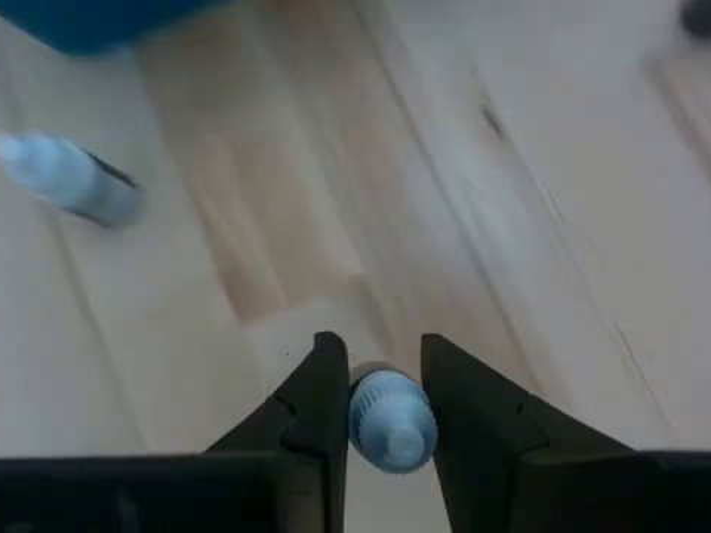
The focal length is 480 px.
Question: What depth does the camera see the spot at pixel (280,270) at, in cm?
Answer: 15.6

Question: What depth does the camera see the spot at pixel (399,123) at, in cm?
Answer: 16.0

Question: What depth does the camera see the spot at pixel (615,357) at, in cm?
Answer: 15.1

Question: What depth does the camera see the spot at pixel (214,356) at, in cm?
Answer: 15.3

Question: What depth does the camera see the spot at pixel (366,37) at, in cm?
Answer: 16.4

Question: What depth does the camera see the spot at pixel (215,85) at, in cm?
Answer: 16.3

